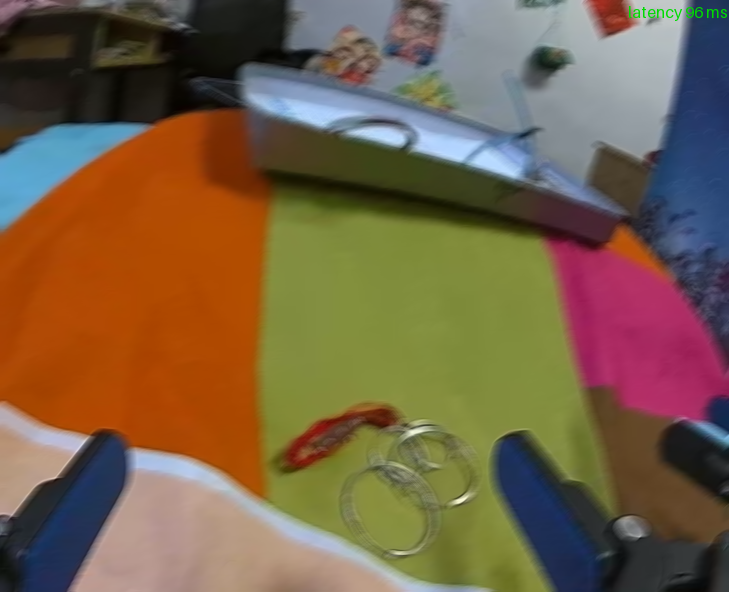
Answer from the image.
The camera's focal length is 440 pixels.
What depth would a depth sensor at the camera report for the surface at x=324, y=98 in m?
0.454
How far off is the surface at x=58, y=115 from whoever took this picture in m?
0.841
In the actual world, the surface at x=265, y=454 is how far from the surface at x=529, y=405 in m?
0.162
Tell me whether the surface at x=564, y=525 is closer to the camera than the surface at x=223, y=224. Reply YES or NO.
YES
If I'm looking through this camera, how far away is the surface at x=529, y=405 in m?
0.246
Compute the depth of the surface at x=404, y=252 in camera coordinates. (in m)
0.272
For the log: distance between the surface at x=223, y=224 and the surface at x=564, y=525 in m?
0.219
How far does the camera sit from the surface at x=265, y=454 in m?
0.163
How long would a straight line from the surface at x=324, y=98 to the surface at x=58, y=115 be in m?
0.851
